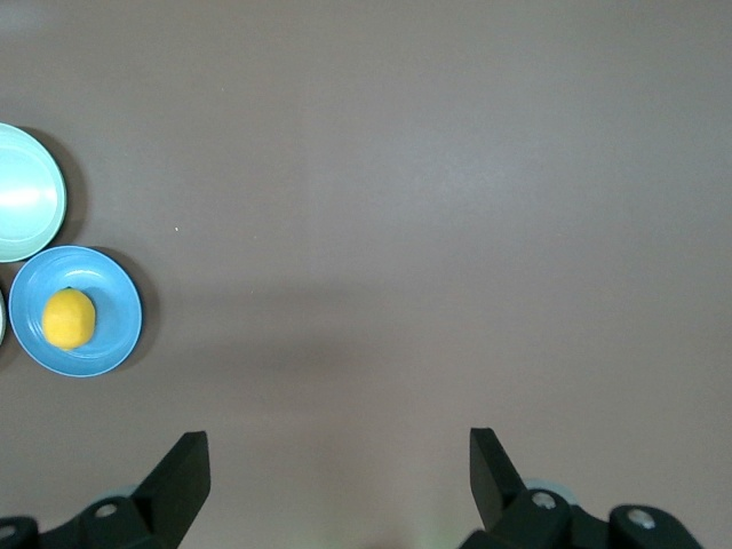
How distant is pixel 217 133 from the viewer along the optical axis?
63.4cm

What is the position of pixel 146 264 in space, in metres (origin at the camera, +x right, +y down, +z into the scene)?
(-0.334, -0.017, 0.663)

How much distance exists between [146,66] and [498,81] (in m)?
0.497

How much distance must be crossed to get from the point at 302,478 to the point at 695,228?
701 mm

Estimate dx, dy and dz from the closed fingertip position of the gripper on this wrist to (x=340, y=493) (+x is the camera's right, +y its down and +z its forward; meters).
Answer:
(-0.035, 0.287, 0.539)

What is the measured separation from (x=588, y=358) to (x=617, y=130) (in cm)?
33.2

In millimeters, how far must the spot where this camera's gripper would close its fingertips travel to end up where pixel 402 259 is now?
497

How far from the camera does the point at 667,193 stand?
62.7cm

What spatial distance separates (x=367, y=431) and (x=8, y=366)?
1.885 feet

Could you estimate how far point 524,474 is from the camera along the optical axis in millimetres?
689

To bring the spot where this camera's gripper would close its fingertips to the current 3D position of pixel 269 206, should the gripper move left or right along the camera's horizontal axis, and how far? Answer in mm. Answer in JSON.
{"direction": "left", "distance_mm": 134}

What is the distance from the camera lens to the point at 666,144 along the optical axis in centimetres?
61.8

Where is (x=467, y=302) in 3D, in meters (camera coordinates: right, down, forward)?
(0.145, 0.039, 0.656)

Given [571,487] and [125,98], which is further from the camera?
[571,487]

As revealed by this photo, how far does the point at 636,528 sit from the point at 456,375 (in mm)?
593

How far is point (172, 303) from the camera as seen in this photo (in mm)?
669

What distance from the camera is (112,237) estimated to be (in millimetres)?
659

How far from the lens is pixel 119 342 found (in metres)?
0.664

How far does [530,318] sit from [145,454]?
2.098 feet

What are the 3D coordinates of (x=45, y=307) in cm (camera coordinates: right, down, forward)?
(-48.8, 4.6, 66.1)

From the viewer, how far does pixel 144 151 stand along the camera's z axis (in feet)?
2.100

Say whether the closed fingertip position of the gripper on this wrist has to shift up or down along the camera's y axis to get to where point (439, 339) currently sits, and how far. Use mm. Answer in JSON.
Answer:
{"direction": "down", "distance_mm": 34}

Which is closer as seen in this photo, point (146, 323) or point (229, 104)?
point (229, 104)

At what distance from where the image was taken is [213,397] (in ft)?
2.255
